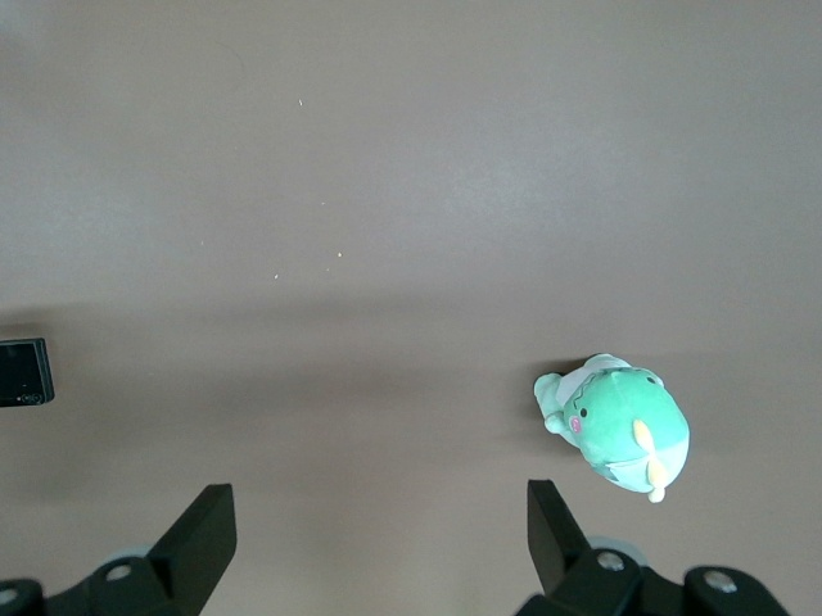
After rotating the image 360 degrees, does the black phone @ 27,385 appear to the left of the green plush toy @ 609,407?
yes
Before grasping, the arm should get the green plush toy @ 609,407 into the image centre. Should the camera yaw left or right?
right
